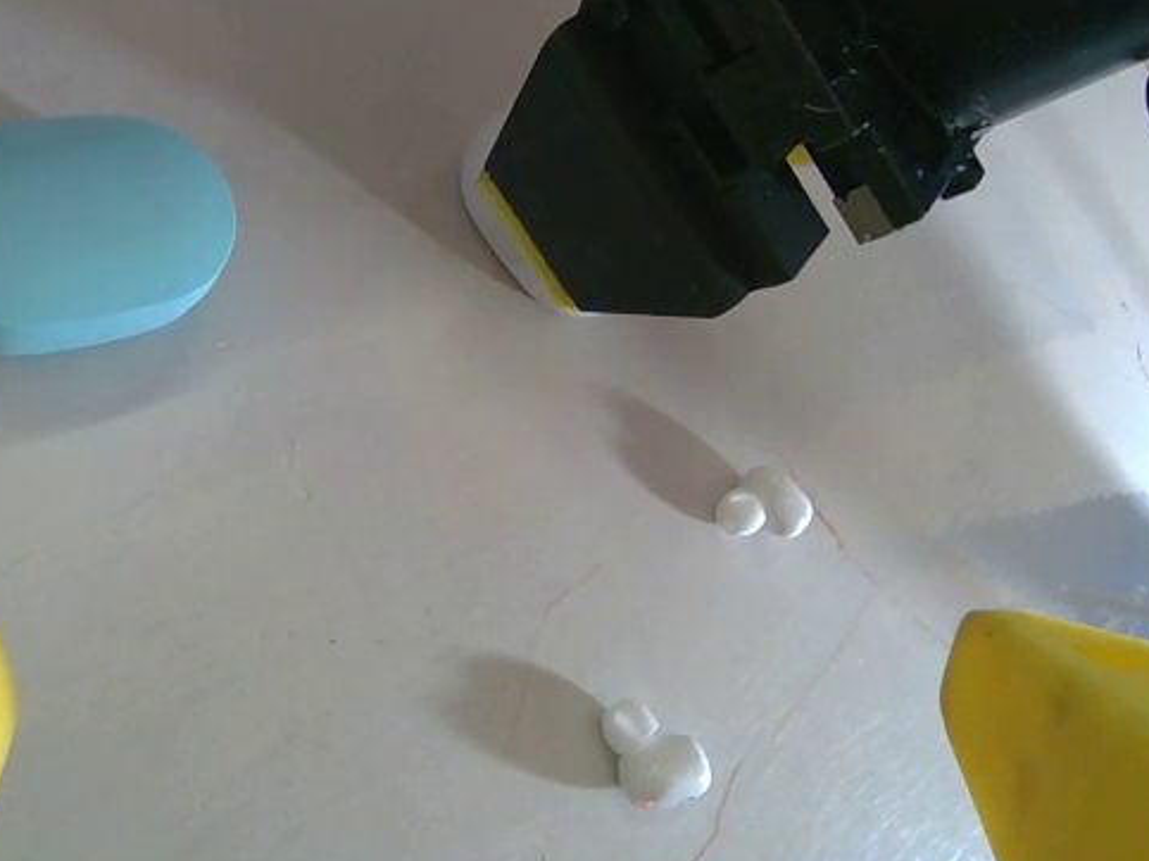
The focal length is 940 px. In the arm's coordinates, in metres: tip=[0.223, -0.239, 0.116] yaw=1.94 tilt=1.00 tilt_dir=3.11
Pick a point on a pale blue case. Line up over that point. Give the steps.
Pale blue case: pixel (55, 234)
Going straight down, the gripper lands at: (194, 703)
Offset right in the image ≈ -0.041 m
Offset up in the image ≈ 0.076 m
Image right, in the arm's axes = (cos(yaw), sin(yaw)) = (cos(1.94), sin(1.94)) = (-0.361, 0.933)
Image up, in the arm's axes = (-sin(yaw), cos(yaw)) = (-0.933, -0.361)
Move = offset right * image right + offset up * image up = -0.041 * (-0.361, 0.933) + 0.076 * (-0.933, -0.361) = (-0.056, -0.066) m
Goal = tip + move = (0.223, -0.239) + (-0.056, -0.066) = (0.167, -0.305) m
Length of the move = sqrt((-0.056)^2 + (-0.066)^2) = 0.087 m
Lined up before the move (within 0.02 m)? 0.087 >= 0.02, so no
